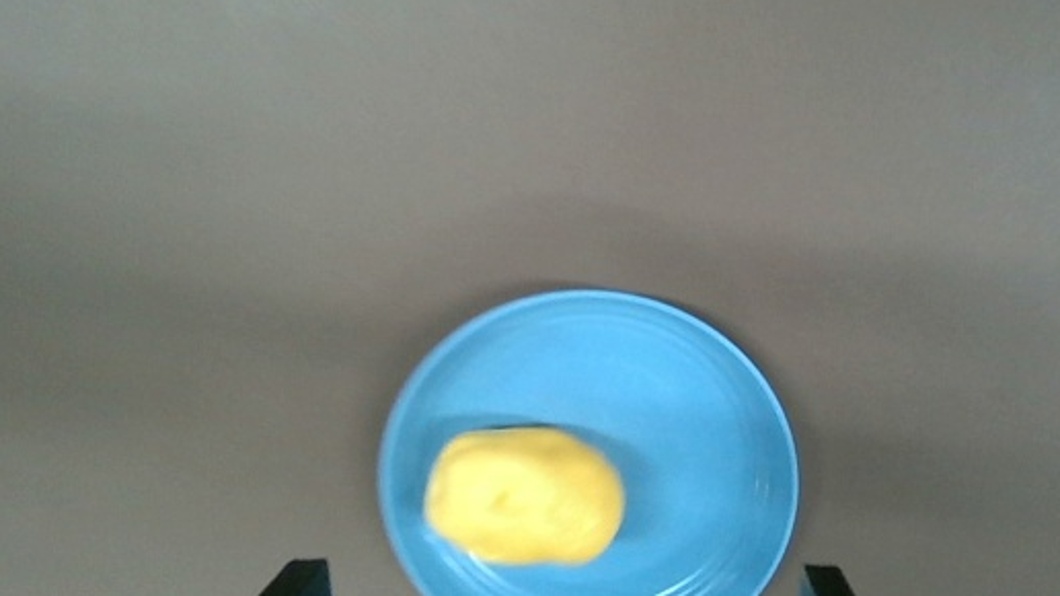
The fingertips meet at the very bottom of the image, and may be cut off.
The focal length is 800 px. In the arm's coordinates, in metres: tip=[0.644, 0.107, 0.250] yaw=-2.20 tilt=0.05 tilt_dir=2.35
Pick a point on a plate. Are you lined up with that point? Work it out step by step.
Plate: at (623, 370)
Where the gripper would land: (602, 337)
Offset right in the image ≈ 0.010 m
Offset up in the image ≈ -0.017 m
Image right, in the arm's axes = (cos(yaw), sin(yaw)) = (cos(-2.20), sin(-2.20)) = (-0.589, -0.808)
Image up, in the arm's axes = (-sin(yaw), cos(yaw)) = (0.808, -0.589)
Move = offset right × image right + offset up × image up = 0.010 × (-0.589, -0.808) + (-0.017) × (0.808, -0.589) = (-0.020, 0.002) m
Target = tip + move = (0.644, 0.107) + (-0.020, 0.002) = (0.624, 0.109) m
Distance to move = √((-0.020)² + 0.002²) = 0.02010 m
Lined up (within 0.02 m)? 0.02010 ≥ 0.02, so no
